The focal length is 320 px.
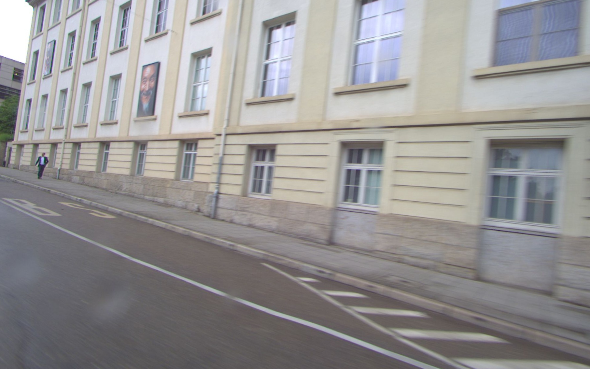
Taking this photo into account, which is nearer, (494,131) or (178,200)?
(494,131)

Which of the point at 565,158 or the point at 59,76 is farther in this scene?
the point at 59,76

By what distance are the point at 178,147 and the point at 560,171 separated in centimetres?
1502

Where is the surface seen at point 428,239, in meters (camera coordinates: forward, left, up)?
(8.18, -3.42, -1.35)

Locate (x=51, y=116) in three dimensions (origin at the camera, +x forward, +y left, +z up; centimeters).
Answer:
(2786, 2092, 565)

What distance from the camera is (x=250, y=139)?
12436 mm

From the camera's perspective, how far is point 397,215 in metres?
8.80

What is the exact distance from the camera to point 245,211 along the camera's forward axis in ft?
39.8

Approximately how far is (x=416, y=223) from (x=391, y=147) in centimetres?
217

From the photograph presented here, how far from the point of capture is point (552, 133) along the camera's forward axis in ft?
23.1

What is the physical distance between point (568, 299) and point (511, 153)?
3.29 m

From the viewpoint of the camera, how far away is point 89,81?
24.1 metres

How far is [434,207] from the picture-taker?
325 inches

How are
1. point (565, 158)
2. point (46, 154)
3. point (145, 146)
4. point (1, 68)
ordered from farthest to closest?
1. point (1, 68)
2. point (46, 154)
3. point (145, 146)
4. point (565, 158)

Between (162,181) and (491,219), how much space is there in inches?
576

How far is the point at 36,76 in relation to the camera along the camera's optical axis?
104 ft

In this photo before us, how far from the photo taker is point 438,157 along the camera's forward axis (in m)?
8.33

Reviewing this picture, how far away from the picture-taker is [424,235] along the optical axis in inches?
325

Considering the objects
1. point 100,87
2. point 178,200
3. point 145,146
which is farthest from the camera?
point 100,87

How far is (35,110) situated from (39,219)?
95.8ft

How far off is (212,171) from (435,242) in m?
9.11

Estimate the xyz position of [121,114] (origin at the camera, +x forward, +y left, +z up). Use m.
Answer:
(20.50, 11.00, 4.24)
